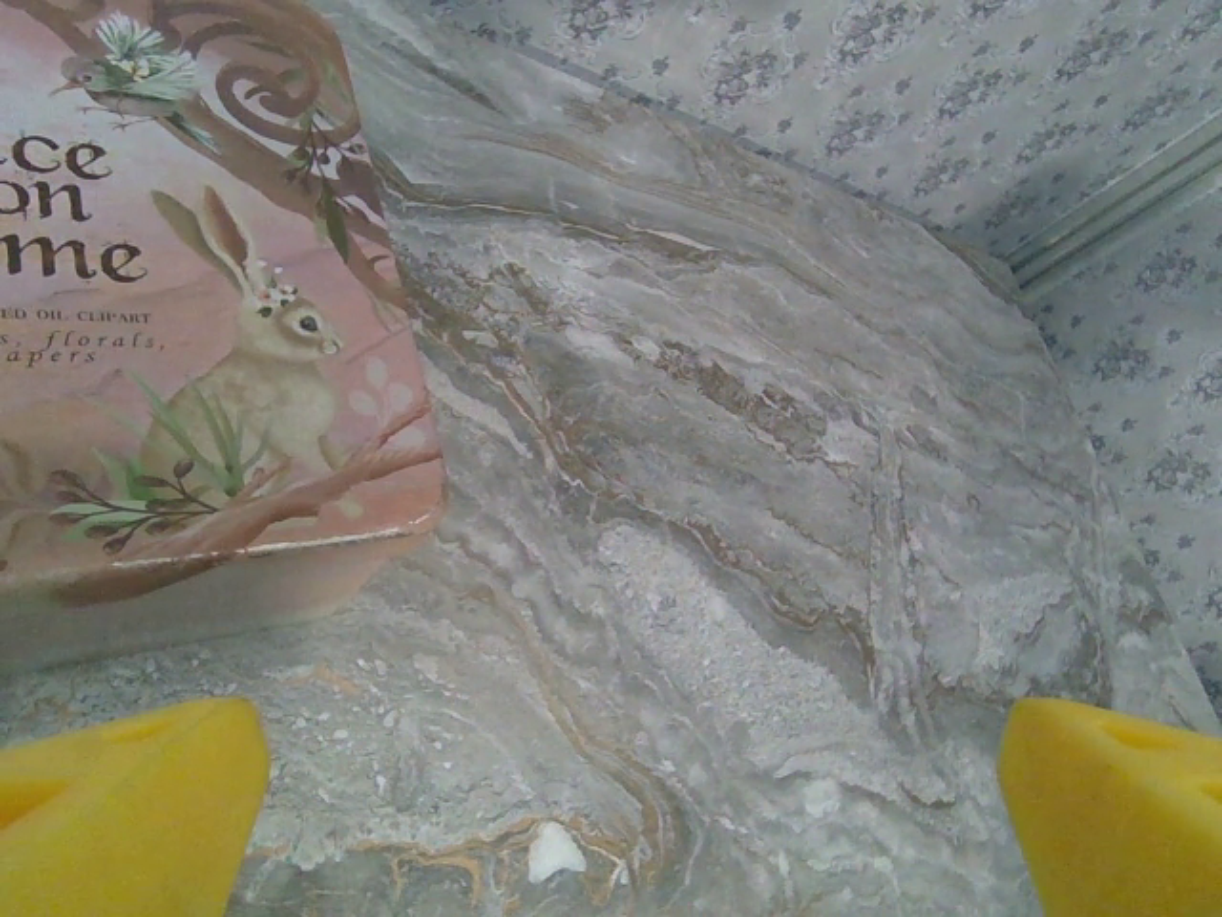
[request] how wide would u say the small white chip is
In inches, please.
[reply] 0.7
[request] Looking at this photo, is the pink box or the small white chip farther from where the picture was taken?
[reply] small white chip
